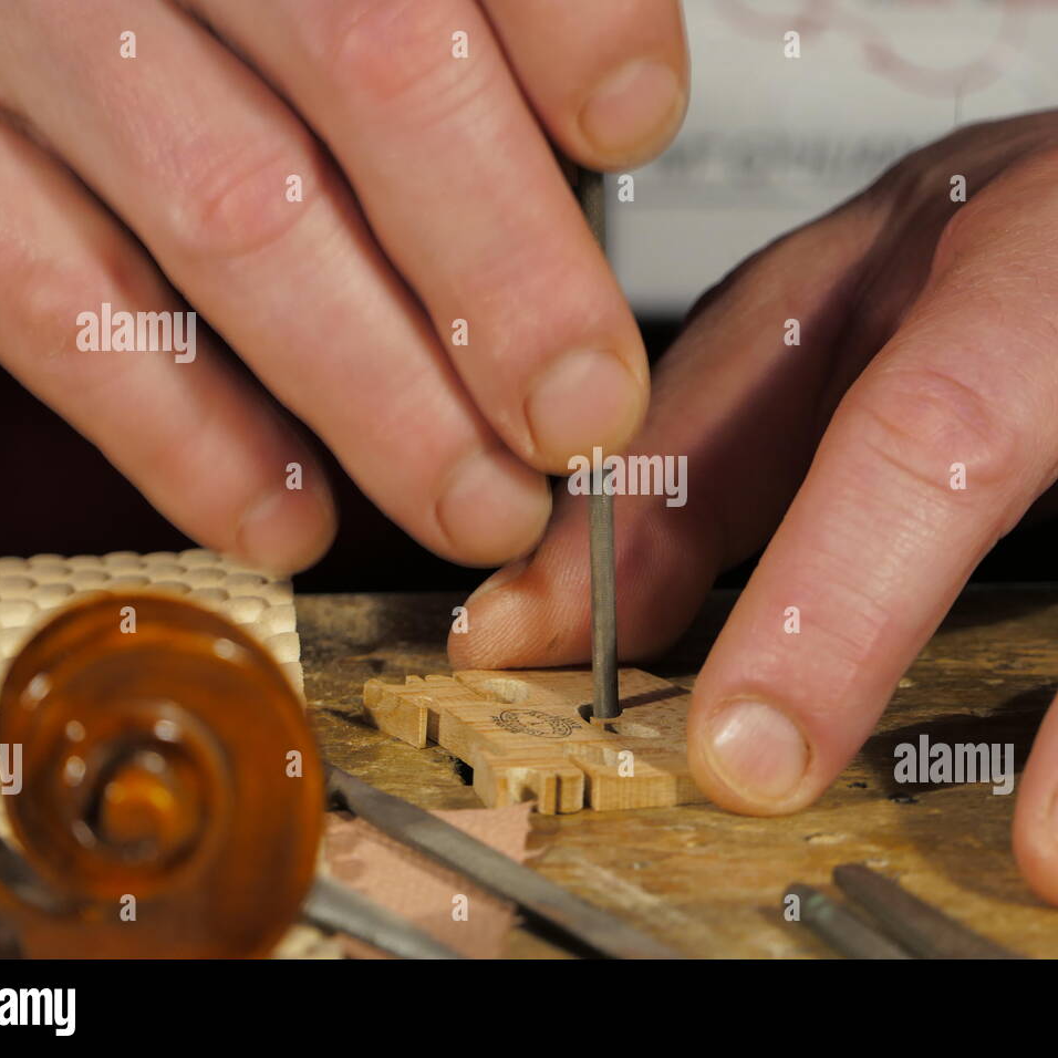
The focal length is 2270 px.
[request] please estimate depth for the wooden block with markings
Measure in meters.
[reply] ~0.242 m
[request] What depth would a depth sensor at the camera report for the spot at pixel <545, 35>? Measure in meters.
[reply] ~0.229 m
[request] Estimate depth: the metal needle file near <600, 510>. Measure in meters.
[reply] ~0.249 m
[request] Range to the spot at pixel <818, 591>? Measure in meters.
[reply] ~0.235 m
